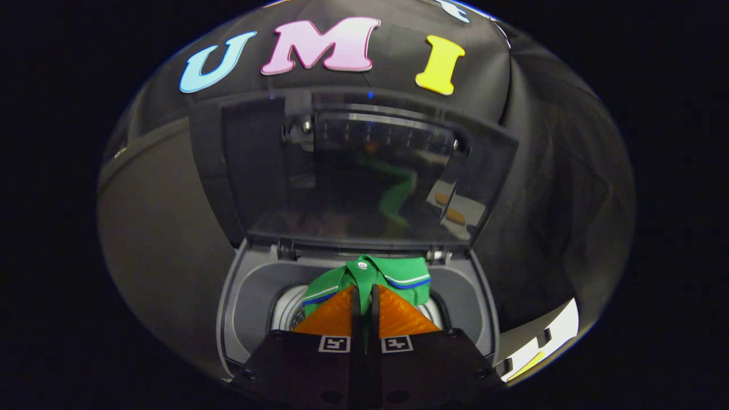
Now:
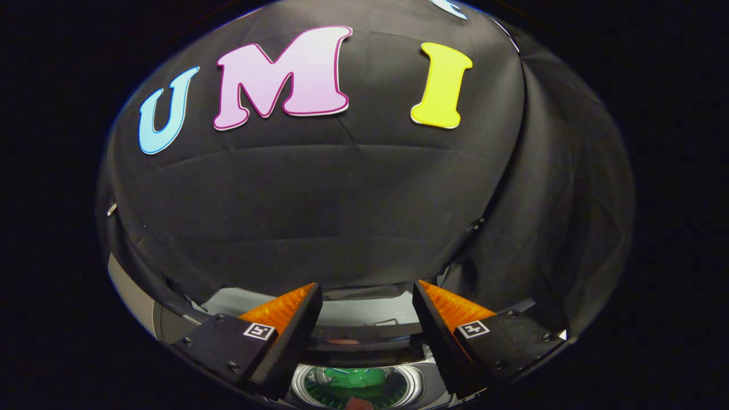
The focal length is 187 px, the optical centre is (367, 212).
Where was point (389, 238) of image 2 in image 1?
hidden
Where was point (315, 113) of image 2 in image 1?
[346, 69]
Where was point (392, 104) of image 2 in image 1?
[403, 71]
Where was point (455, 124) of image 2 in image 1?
[450, 92]
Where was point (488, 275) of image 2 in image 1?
[482, 231]
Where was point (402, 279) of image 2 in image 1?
hidden
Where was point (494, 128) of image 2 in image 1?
[482, 100]
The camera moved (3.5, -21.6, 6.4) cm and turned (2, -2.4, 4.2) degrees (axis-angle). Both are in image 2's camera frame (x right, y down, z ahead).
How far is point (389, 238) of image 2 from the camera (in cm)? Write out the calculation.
Same point in image 1: hidden, so can't triangulate
Depth by eye ≈ 62.3 cm
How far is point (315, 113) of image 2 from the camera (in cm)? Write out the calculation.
Same point in image 1: (346, 69)
Lens distortion: too large to triangulate
Depth by eye ≈ 35.2 cm
